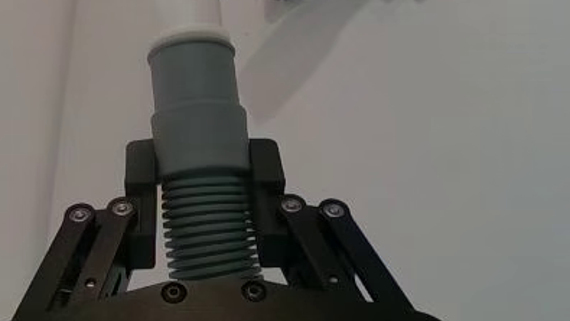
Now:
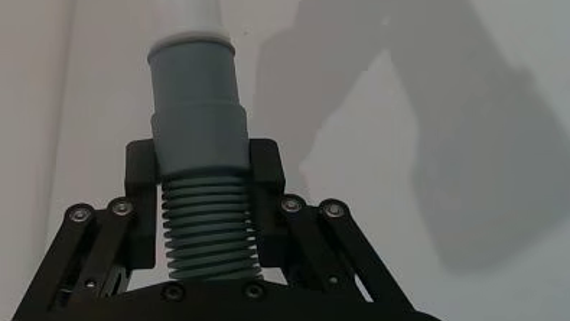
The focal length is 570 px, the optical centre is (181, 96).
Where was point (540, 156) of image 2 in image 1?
[541, 155]
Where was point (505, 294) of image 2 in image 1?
[506, 290]
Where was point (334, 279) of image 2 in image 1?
on the gripper
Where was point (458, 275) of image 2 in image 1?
[459, 272]
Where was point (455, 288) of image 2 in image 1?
[456, 285]
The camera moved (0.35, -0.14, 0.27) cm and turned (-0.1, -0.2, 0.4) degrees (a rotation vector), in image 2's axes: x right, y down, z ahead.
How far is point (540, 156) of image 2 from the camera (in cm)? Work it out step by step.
In image 1: (541, 155)
Lens distortion: small
Without the rotation = (541, 155) rotated by (0.1, 0.2, -0.4) degrees = (544, 152)
Disparity in x = 544 - 540 = 4 px, too small to triangulate
Depth: about 22.1 cm
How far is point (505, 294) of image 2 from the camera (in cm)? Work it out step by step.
In image 1: (506, 290)
Lens distortion: small
Without the rotation = (506, 290) rotated by (0.1, 0.2, -0.4) degrees = (510, 287)
Disparity in y = 287 - 294 = -7 px, too small to triangulate
Depth: about 20.7 cm
